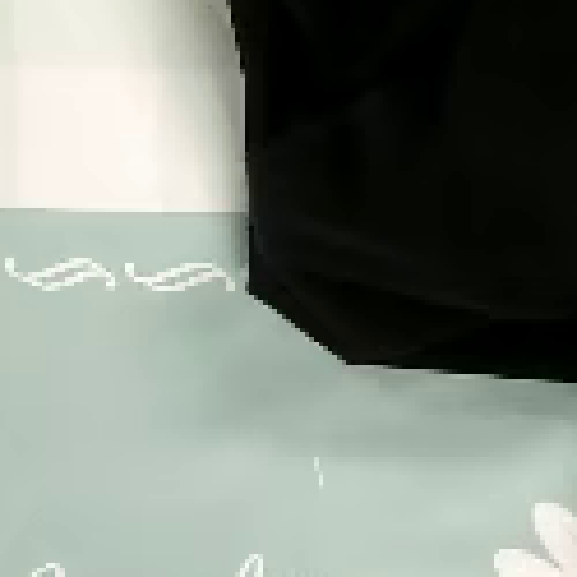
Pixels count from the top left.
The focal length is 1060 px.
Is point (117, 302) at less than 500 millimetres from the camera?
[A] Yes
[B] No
[A] Yes
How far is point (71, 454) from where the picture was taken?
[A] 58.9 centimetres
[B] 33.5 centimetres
[B] 33.5 centimetres
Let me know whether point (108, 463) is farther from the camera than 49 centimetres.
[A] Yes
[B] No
[B] No
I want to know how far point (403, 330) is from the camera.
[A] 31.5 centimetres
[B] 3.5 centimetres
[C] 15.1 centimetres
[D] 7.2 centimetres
[A] 31.5 centimetres
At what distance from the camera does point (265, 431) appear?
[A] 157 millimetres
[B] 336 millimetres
[B] 336 millimetres
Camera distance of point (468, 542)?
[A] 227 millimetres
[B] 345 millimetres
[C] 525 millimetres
[B] 345 millimetres
